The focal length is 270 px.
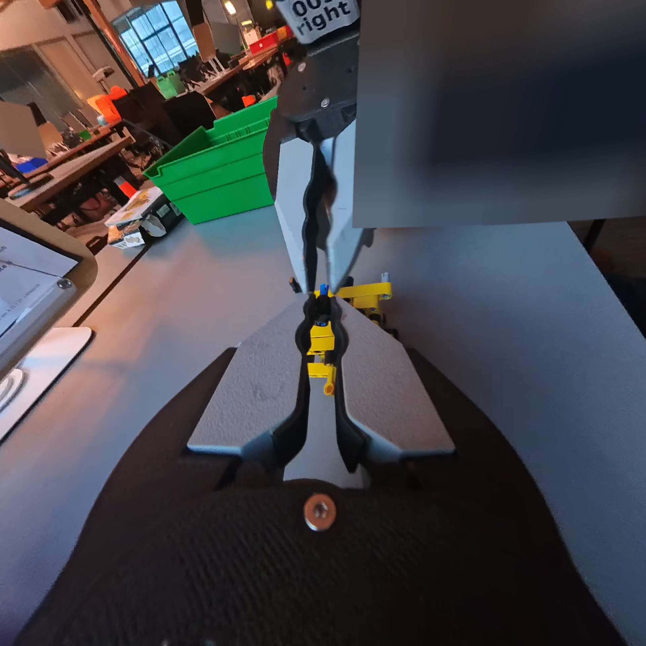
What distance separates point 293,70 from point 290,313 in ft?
0.574

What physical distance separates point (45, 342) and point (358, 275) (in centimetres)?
44.7

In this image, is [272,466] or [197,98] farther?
[197,98]

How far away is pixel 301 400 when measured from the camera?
0.076 meters

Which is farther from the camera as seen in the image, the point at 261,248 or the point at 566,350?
the point at 261,248

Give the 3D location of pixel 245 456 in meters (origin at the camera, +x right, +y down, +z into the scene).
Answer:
(-0.018, 0.031, 0.063)

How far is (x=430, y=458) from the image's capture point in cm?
6.3

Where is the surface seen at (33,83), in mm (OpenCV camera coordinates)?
(-5172, -4272, 4836)

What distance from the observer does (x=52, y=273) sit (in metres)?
0.304

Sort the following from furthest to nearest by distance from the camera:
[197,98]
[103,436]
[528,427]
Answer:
[197,98]
[103,436]
[528,427]

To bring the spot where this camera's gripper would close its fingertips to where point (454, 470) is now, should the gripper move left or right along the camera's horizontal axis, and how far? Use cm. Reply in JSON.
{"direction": "right", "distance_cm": 3.0}

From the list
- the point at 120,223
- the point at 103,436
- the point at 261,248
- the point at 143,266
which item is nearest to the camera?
the point at 103,436

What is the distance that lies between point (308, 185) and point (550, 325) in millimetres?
178

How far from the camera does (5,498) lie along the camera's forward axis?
0.757ft

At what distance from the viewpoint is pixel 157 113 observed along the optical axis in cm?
297.5

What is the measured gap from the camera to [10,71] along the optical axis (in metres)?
4.597

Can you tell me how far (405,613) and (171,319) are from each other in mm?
349

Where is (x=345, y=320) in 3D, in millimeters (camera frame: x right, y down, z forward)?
(9, -1, 110)

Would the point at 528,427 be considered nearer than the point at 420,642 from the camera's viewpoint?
No

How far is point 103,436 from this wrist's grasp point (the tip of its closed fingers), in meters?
0.242

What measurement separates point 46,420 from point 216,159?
0.375 meters

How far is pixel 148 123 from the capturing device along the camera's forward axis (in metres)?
3.253

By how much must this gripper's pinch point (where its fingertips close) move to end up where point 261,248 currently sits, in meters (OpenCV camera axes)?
(-0.082, -0.085, 0.212)

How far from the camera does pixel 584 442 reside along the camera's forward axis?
135 mm

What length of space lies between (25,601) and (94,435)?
10.5 cm

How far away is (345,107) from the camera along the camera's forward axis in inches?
6.25

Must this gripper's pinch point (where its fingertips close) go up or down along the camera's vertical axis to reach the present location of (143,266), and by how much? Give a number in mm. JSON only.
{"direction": "up", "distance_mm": 79}
